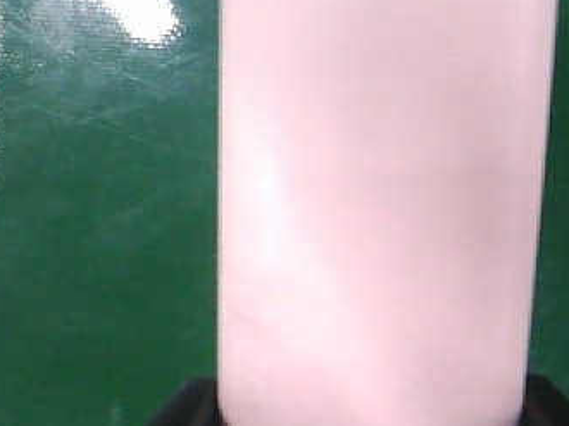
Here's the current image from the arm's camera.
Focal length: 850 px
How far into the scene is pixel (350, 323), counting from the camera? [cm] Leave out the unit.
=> 9.9
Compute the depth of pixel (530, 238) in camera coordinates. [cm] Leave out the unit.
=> 10.5
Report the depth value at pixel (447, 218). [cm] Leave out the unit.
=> 9.7
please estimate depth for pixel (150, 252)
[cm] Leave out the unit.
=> 22.6
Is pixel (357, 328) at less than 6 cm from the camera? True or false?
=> false
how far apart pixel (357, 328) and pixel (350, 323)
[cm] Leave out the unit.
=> 0.1
